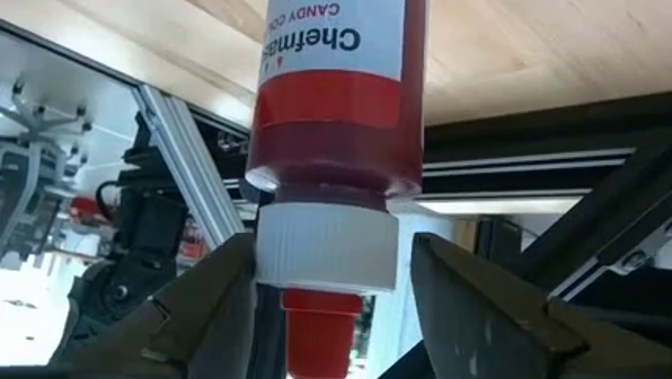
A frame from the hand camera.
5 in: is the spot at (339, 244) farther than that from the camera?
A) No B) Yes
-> A
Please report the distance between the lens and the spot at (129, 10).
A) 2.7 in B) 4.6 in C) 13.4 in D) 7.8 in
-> D
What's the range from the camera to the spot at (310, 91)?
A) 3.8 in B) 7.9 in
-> A
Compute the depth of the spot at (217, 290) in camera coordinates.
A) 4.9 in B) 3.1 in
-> B
